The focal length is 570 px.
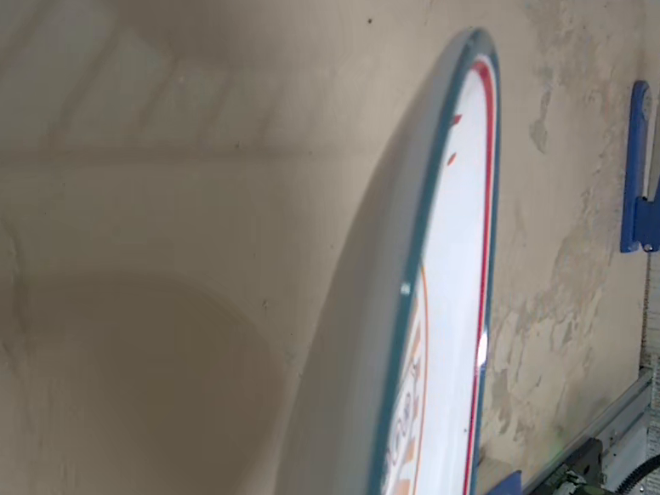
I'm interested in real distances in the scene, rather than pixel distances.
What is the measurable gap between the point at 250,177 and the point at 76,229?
0.07m

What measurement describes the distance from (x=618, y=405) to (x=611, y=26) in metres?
0.36

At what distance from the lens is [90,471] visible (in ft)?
0.56

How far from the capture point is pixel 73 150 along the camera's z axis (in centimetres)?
16.3

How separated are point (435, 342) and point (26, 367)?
11.4 centimetres

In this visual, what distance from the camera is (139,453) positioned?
18.4cm

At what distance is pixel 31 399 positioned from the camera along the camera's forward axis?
0.16 meters

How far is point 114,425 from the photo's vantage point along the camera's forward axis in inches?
6.96

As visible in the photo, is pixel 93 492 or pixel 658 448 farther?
pixel 658 448

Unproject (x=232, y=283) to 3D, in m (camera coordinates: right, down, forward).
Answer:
(-0.038, 0.013, 0.209)

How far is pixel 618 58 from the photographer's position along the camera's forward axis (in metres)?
0.55

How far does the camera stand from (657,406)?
738mm

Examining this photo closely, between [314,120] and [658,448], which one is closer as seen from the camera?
[314,120]

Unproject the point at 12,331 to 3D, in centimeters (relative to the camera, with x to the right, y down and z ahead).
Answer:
(-9.0, 2.2, 15.2)

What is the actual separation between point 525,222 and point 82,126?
1.076ft

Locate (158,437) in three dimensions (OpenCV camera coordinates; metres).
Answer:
(-0.060, 0.061, 0.189)

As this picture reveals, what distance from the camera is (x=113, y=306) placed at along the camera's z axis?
6.85 inches

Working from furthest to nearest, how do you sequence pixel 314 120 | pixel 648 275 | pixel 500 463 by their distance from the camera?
pixel 648 275
pixel 500 463
pixel 314 120

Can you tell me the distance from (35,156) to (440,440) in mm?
139

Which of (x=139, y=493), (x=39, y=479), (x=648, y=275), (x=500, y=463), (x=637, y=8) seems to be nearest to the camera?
(x=39, y=479)

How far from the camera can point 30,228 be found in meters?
0.15

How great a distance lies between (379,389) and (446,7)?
0.946 ft
